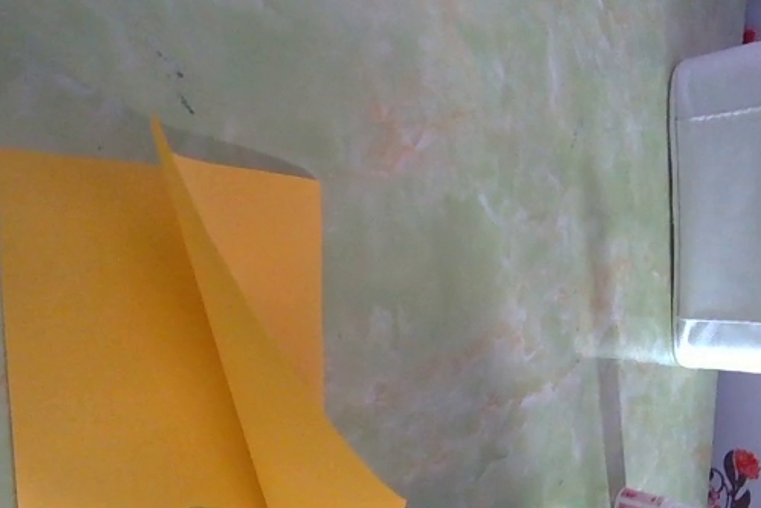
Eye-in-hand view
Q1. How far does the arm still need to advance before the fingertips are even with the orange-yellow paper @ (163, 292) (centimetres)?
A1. 7.7 centimetres

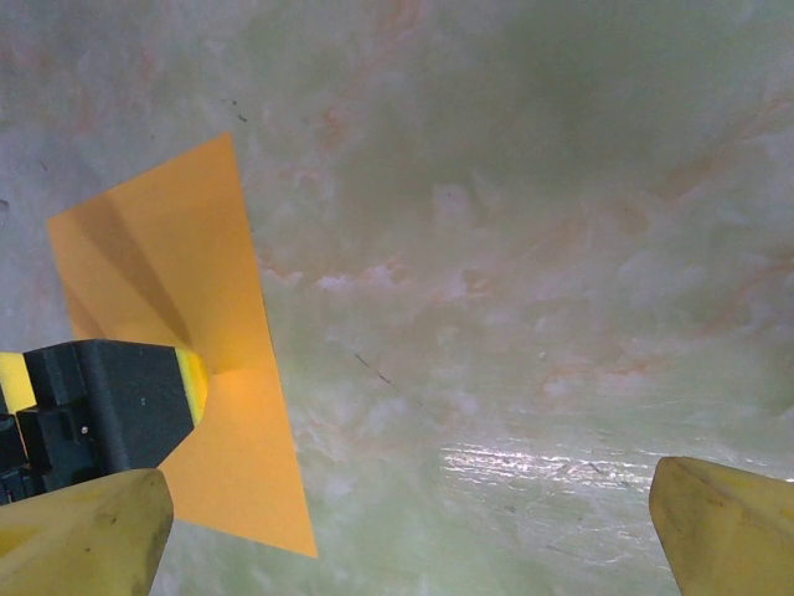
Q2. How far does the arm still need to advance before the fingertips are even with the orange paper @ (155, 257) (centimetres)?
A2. 17.1 centimetres

